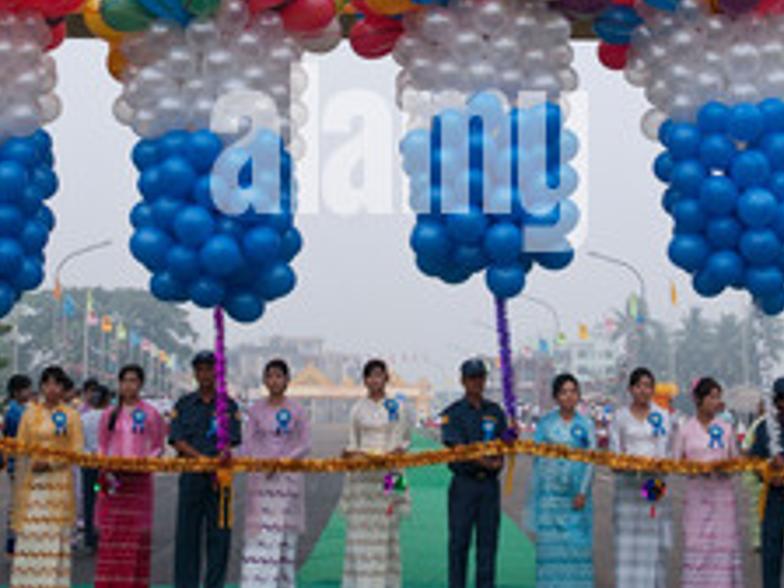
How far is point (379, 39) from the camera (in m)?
9.578
